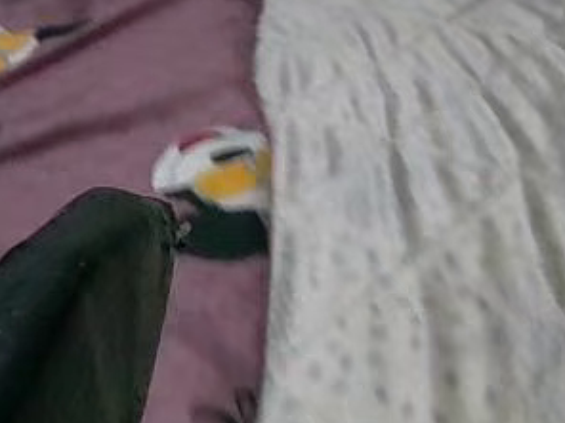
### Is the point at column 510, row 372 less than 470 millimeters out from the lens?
yes

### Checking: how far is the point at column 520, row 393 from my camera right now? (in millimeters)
The point at column 520, row 393 is at a depth of 317 millimeters.

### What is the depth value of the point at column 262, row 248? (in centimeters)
The z-distance from the camera to the point at column 262, row 248 is 41.6 centimeters.

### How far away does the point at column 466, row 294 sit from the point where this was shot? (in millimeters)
The point at column 466, row 294 lies at roughly 371 millimeters from the camera.

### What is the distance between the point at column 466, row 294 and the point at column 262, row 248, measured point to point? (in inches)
Measured in 3D, the distance from the point at column 466, row 294 to the point at column 262, row 248 is 4.4 inches.

